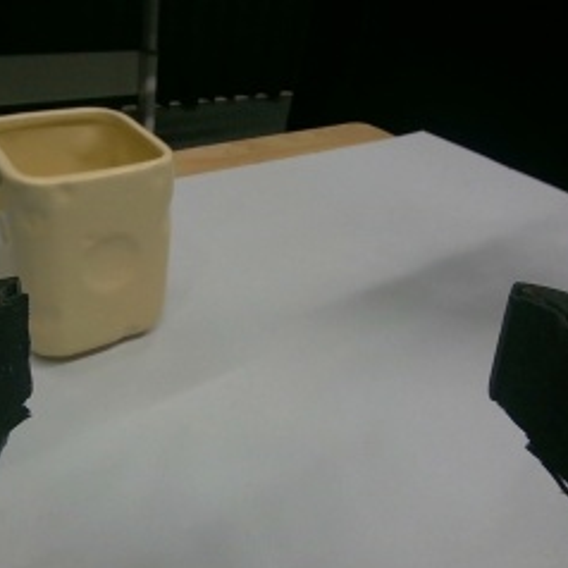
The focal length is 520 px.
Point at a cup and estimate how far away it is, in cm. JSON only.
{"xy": [77, 227], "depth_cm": 23.5}
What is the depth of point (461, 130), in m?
1.31
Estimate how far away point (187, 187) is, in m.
0.47
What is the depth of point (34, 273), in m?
0.24
